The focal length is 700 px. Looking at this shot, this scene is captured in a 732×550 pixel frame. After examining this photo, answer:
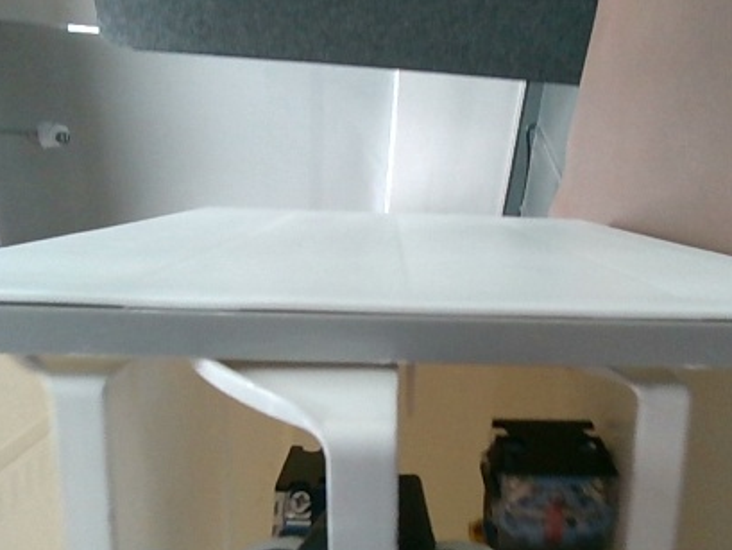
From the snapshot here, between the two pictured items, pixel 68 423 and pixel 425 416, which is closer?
pixel 68 423

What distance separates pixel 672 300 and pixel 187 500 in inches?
5.78

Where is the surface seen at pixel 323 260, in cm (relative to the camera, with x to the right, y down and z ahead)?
(-1.3, -0.4, 21.9)

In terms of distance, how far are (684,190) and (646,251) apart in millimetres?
109

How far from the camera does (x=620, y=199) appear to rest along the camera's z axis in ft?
1.491

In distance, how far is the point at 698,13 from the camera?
13.95 inches

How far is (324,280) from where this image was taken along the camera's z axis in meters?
0.183

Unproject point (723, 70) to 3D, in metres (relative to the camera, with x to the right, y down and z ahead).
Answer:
(0.174, -0.100, 0.323)

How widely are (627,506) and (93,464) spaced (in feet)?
0.418

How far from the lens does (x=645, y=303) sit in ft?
0.512

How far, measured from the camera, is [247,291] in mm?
162

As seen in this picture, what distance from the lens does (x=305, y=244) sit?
26.5cm

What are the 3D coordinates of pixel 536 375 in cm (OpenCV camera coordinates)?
(5.5, 3.2, 22.1)

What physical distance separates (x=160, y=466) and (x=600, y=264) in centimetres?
14.9

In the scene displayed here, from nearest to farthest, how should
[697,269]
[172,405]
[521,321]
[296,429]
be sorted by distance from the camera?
[521,321] < [172,405] < [697,269] < [296,429]

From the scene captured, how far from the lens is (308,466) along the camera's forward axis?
20.8 cm

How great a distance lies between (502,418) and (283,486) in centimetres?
7.1

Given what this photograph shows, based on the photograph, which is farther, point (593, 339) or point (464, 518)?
point (464, 518)

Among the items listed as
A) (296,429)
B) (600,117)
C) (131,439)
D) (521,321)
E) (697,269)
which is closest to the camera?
(521,321)

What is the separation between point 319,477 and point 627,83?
1.218 ft

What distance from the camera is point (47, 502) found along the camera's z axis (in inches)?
10.65

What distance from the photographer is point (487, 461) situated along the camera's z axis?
0.688 feet
